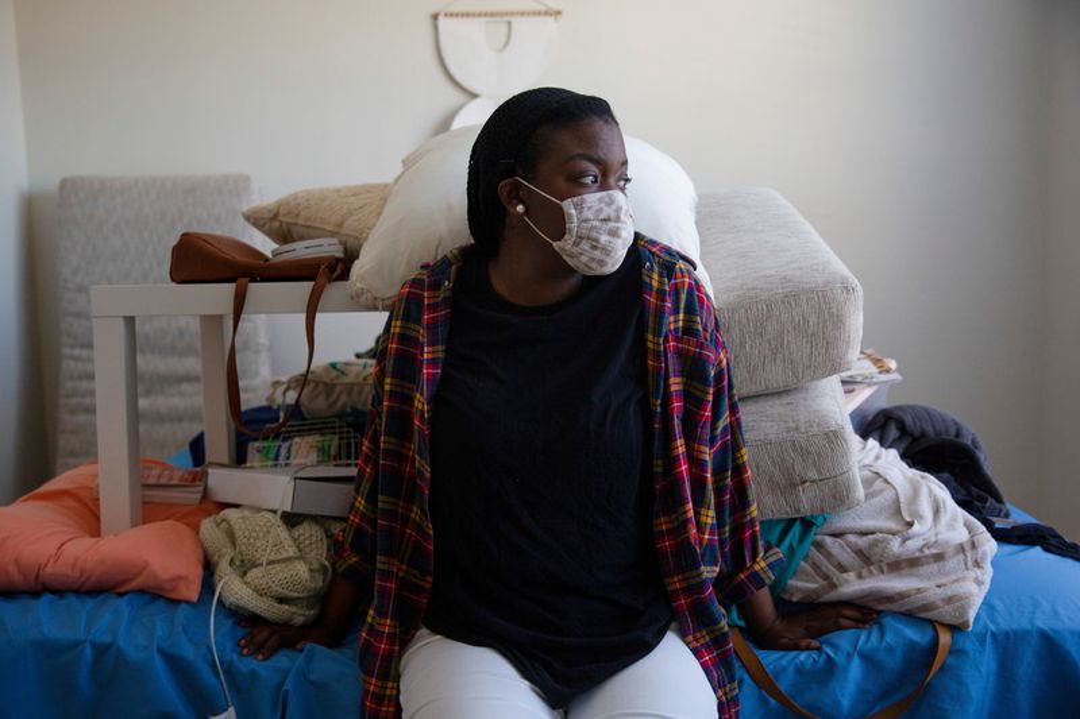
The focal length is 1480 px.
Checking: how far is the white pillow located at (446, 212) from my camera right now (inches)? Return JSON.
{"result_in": 89.1}

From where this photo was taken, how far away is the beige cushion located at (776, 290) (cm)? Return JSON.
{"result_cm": 227.5}

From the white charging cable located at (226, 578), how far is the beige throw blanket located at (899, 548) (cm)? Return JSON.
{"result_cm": 102.8}

